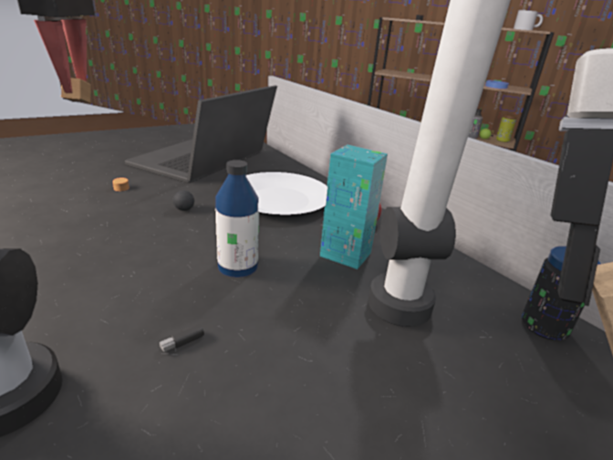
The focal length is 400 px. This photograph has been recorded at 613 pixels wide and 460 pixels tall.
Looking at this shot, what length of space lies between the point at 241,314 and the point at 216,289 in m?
0.071

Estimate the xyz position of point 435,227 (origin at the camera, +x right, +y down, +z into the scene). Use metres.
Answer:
(0.167, -0.003, 0.524)

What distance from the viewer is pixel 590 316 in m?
0.793

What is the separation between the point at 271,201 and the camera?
0.918 m

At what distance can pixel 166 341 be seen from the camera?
0.505m

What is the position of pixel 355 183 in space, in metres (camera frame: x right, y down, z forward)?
(0.077, -0.073, 0.640)

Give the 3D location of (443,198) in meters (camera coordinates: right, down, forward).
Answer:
(0.170, -0.039, 0.500)

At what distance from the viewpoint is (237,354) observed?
20.12 inches

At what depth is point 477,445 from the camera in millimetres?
422

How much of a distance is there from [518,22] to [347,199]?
2005 millimetres

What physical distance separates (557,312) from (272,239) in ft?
1.561

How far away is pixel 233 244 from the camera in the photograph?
627 millimetres

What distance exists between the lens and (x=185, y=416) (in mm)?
430

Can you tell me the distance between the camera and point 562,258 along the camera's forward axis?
53.4cm

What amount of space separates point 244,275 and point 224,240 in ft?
0.230

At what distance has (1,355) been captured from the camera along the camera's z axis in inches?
15.12

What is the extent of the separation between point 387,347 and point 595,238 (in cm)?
35.4
